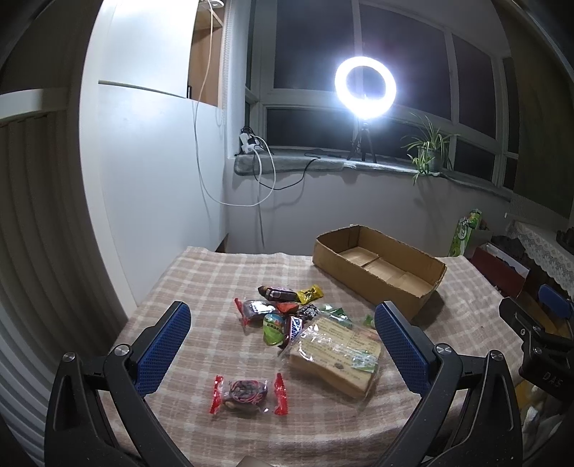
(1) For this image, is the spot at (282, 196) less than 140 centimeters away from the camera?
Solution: Yep
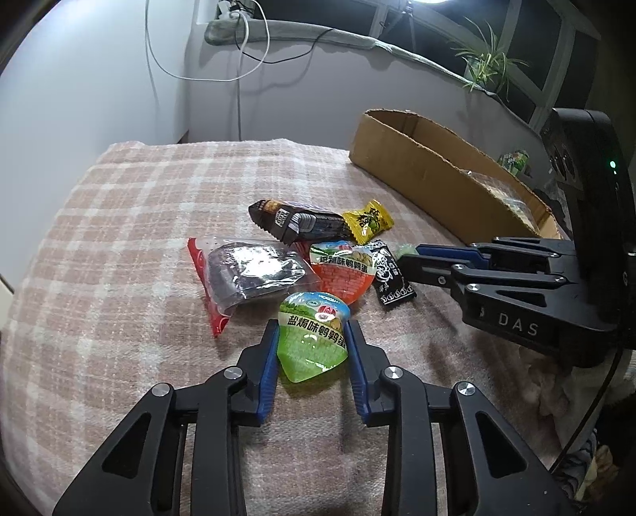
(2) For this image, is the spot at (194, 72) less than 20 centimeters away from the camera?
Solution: Nope
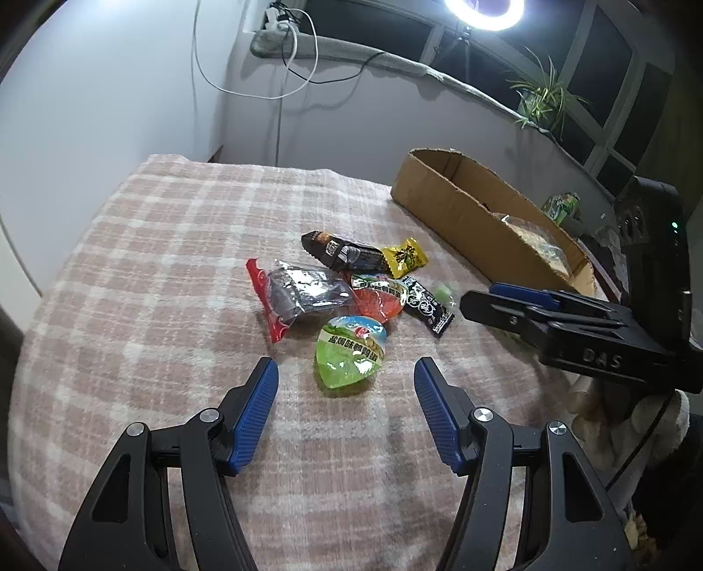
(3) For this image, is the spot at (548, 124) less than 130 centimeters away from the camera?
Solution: Yep
